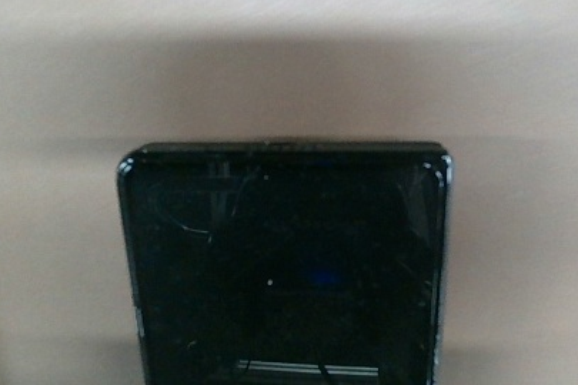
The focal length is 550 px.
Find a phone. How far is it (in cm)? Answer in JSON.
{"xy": [287, 260], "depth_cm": 11.9}
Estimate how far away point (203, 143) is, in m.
0.121
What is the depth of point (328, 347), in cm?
12.5
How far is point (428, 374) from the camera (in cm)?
12.6
